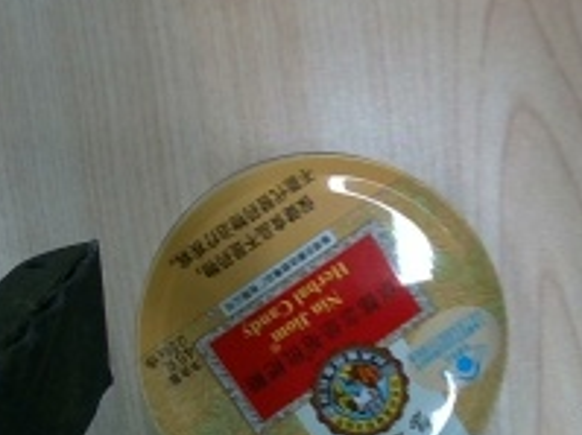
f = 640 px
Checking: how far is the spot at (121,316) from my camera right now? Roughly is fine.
14 cm
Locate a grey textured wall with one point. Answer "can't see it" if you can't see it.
can't see it
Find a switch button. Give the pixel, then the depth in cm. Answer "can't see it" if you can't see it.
can't see it
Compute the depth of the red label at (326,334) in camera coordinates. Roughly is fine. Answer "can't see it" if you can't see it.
12 cm
